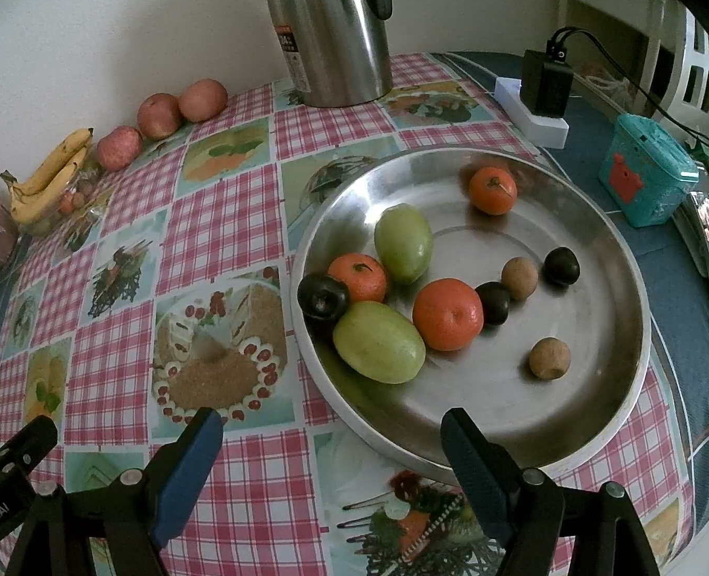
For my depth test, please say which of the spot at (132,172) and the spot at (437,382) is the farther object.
The spot at (132,172).
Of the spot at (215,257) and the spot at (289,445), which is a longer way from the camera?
The spot at (215,257).
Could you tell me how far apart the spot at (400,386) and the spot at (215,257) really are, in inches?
7.1in.
